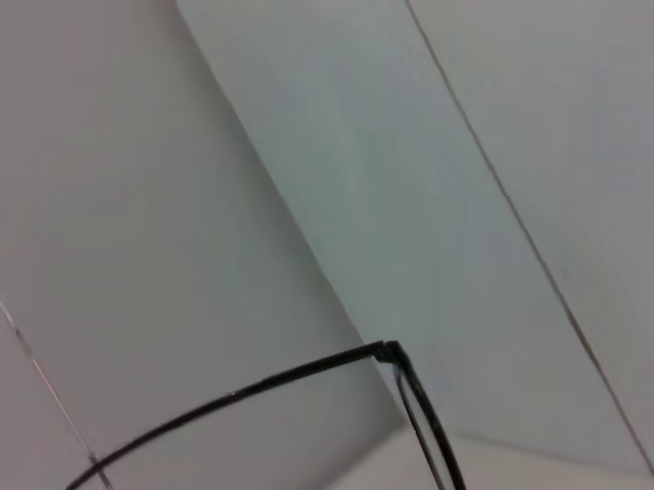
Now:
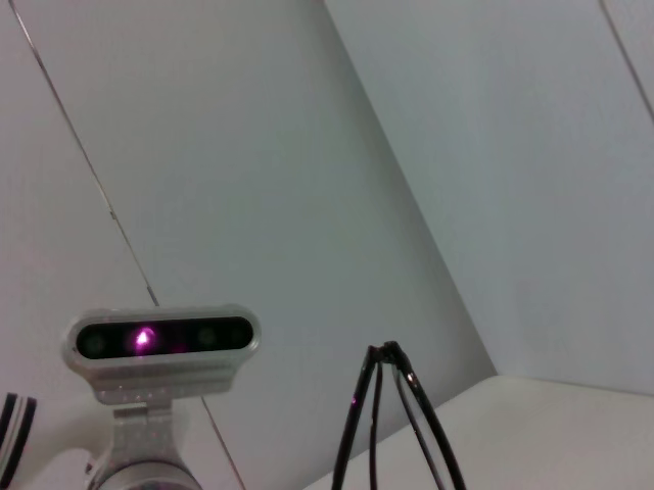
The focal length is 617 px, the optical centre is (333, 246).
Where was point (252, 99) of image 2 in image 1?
[141, 162]
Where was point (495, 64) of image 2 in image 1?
[373, 134]
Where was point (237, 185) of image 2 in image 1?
[130, 251]
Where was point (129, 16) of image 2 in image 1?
[1, 87]
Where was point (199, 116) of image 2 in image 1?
[85, 185]
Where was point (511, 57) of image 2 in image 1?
[387, 130]
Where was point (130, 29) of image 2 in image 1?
[3, 100]
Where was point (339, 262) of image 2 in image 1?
[242, 319]
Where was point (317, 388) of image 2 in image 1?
[227, 448]
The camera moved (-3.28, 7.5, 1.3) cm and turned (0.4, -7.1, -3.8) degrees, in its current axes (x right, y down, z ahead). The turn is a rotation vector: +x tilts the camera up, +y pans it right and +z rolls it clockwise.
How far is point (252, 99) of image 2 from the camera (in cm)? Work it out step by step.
Match in image 1: (141, 162)
Lens distortion: small
With the camera's turn undone = (141, 162) rotated by (-0.4, 7.1, 3.8) degrees = (228, 159)
Shift in y = 159 - 99 = 60 px
Pixels from centre = 159 - 246 = -87 px
Depth = (focal length * move down - pixels from centre * move ahead) / shift = (617 * 7.5 - (-87) * 1.3) / 60 = (4627.5 - (-113.1)) / 60 = 4740.6 / 60 = 79.0 cm
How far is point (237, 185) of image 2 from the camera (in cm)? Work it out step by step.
Match in image 1: (130, 251)
Lens distortion: small
With the camera's turn undone = (130, 251) rotated by (-0.4, 7.1, 3.8) degrees = (212, 245)
Shift in y = 245 - 185 = 60 px
Pixels from centre = 245 - 246 = -1 px
Depth = (focal length * move down - pixels from centre * move ahead) / shift = (617 * 7.5 - (-1) * 1.3) / 60 = (4627.5 - (-1.3)) / 60 = 4628.8 / 60 = 77.1 cm
